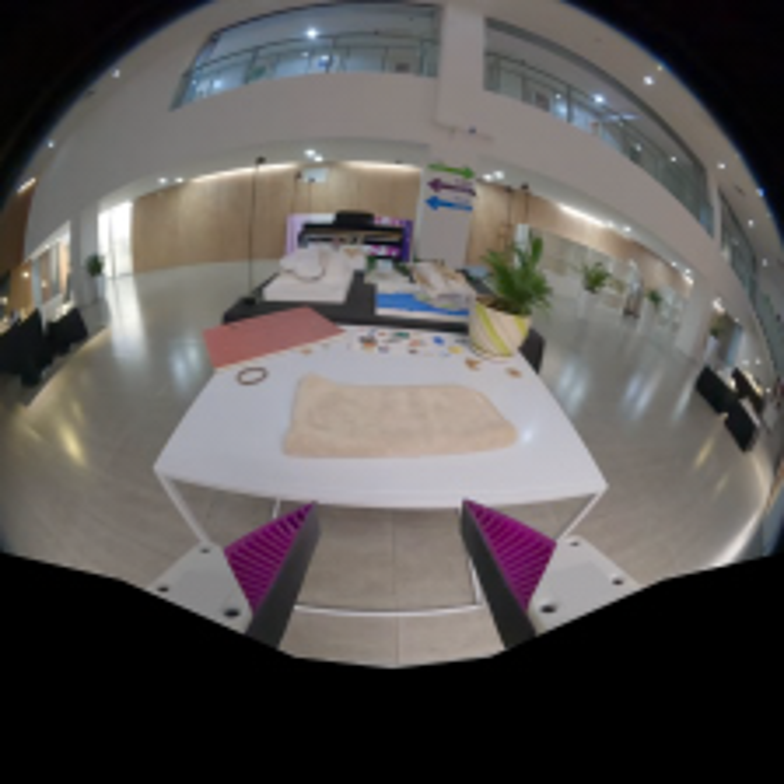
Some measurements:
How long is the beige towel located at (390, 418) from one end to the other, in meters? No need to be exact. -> Roughly 0.39 meters at its longest.
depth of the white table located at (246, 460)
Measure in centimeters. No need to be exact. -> It's 44 centimeters away.
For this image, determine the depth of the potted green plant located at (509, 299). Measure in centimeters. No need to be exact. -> That's 73 centimeters.
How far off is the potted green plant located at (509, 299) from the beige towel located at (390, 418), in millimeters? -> It's about 458 millimeters.
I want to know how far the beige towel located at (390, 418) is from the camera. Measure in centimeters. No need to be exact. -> It's roughly 54 centimeters from the lens.
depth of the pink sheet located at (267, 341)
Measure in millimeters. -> About 757 millimeters.
